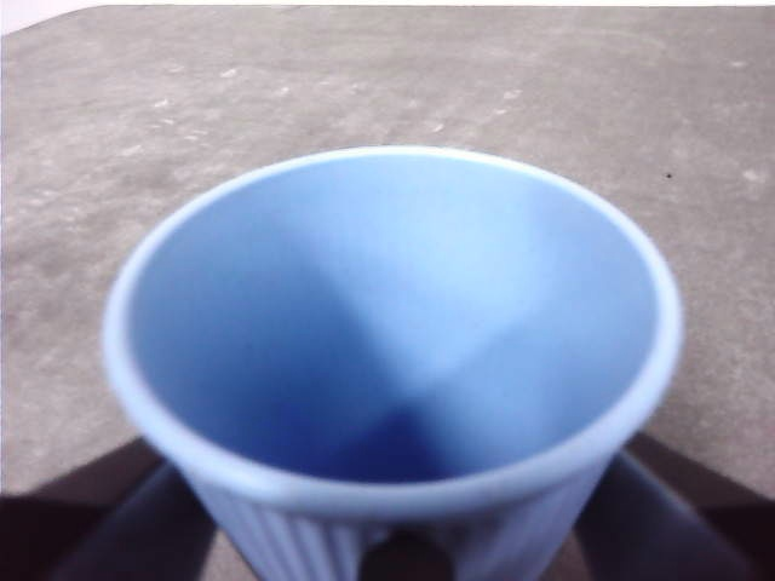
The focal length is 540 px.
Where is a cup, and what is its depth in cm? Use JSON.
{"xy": [394, 364], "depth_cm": 12.6}
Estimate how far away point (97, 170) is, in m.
0.37
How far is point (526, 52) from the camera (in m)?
0.44
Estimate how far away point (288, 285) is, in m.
0.11
